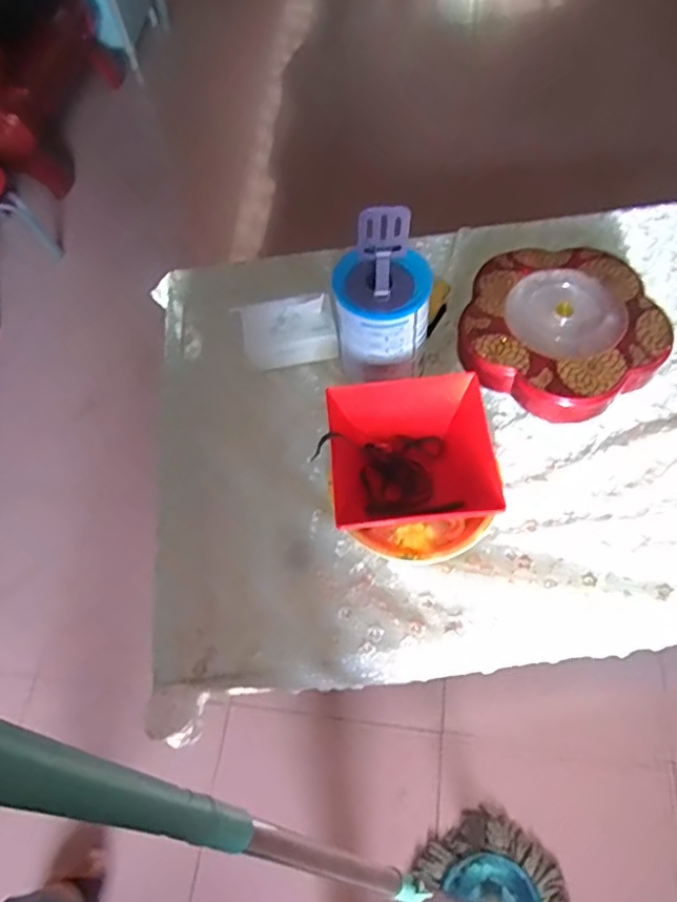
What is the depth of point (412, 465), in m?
0.764
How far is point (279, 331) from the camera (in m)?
0.898
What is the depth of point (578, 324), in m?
0.846
